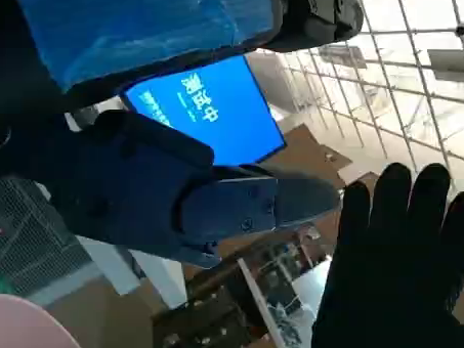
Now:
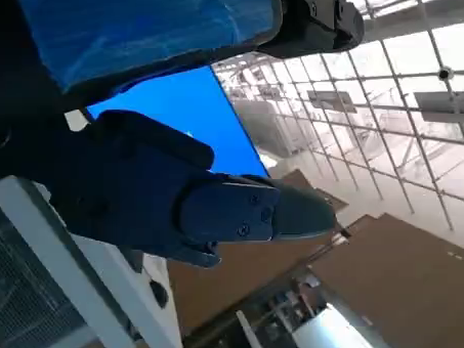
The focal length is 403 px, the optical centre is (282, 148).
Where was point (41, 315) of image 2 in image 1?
[49, 251]
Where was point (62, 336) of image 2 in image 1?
[70, 272]
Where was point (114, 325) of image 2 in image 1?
[120, 264]
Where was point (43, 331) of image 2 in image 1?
[51, 266]
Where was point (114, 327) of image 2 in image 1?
[120, 265]
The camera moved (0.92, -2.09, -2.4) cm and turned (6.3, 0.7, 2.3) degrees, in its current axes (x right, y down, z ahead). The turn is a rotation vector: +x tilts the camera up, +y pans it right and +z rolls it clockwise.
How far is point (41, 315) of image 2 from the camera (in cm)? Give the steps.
Match in image 1: (49, 251)
Lens distortion: small
Without the rotation = (49, 251) rotated by (-6.3, -0.7, -2.3) degrees = (39, 311)
Disparity in y = 311 - 315 = -4 px, too small to triangulate
Depth ≈ 94.3 cm
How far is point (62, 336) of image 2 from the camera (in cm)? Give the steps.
Match in image 1: (70, 272)
Lens distortion: small
Without the rotation = (70, 272) rotated by (-6.3, -0.7, -2.3) degrees = (61, 333)
Disparity in y = 333 - 336 = -3 px, too small to triangulate
Depth ≈ 94.0 cm
